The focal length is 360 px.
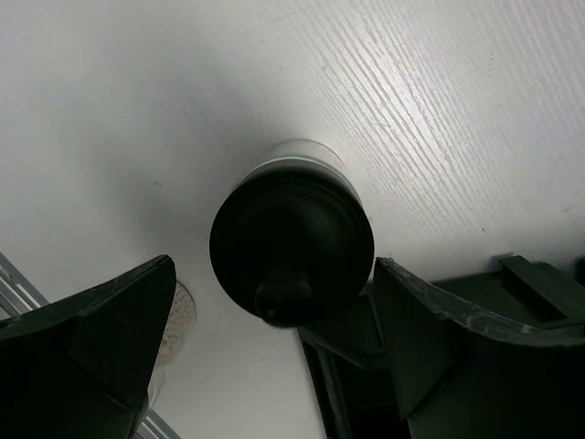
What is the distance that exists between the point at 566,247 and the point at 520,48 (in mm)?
130

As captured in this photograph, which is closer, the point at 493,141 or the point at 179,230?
the point at 493,141

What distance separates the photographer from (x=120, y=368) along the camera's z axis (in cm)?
10.2

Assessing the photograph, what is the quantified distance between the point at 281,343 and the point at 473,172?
0.178 m

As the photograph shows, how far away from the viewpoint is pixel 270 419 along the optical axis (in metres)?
0.294

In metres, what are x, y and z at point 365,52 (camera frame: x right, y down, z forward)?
(0.046, -0.099, 0.207)

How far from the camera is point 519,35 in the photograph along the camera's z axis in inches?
7.85

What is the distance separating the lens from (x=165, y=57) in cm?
21.4

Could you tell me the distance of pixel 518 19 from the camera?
0.197 metres

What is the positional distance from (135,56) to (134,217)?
10.3 centimetres

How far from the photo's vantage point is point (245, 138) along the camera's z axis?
22.6 centimetres

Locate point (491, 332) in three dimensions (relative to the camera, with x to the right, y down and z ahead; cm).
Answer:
(4.1, 2.2, 7.1)

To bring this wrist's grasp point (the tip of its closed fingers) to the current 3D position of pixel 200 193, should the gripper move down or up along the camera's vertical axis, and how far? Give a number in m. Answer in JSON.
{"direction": "up", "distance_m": 0.036}

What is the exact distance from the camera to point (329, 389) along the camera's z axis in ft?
0.764

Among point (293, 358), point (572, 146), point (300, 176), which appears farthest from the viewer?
point (293, 358)

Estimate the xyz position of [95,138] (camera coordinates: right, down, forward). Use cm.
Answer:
(-12.4, -5.5, 23.2)

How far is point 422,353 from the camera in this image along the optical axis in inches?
3.73

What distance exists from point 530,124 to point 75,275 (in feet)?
1.058

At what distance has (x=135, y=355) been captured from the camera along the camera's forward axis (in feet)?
0.368

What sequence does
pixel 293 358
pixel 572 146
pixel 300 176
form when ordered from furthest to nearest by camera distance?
pixel 293 358, pixel 572 146, pixel 300 176

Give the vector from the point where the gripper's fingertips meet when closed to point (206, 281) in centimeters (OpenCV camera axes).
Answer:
(-5.2, 2.5, 10.9)

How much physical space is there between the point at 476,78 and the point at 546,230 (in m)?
0.109

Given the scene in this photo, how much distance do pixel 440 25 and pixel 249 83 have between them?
11.4 centimetres

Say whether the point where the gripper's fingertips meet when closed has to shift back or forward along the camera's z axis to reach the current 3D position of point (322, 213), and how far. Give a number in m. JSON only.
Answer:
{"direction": "back", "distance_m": 0.028}

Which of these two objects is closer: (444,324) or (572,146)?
(444,324)

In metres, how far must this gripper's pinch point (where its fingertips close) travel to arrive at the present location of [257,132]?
0.105

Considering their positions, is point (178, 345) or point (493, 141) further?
point (178, 345)
